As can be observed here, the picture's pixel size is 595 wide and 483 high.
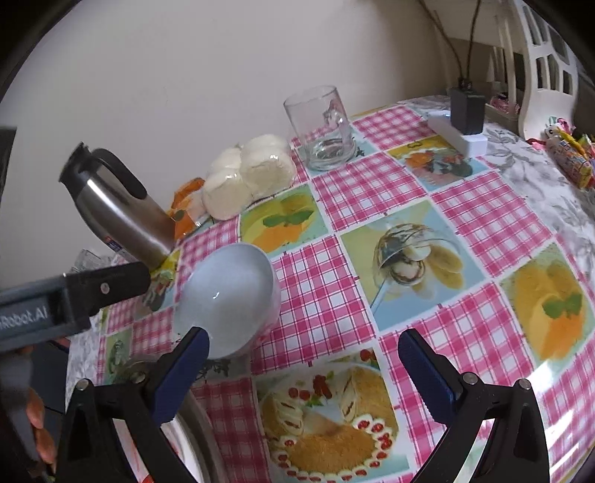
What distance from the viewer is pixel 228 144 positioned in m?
0.430

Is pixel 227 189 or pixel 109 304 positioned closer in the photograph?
pixel 109 304

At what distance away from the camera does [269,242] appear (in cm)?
28.1

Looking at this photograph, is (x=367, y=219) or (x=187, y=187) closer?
(x=367, y=219)

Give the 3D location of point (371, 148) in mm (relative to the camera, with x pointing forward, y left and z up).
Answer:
(322, -112, 183)

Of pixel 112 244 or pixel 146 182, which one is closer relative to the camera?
pixel 112 244

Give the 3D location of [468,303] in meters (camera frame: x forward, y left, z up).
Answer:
(0.157, -0.144, -0.036)

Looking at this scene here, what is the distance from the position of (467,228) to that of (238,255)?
0.784 ft

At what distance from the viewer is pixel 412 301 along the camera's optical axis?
18.1 centimetres

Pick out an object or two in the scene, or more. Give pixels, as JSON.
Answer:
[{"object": "white chair", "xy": [543, 66]}]

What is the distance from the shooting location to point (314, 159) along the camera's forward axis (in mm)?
329

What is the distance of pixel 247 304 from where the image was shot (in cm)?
22.4

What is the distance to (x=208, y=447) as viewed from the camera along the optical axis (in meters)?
0.112

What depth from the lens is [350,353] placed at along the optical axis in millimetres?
178

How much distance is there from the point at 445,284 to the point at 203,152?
50.0cm

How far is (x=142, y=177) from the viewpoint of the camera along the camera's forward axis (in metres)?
0.420

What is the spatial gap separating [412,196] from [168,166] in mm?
491

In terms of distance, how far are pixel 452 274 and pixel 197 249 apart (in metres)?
0.346
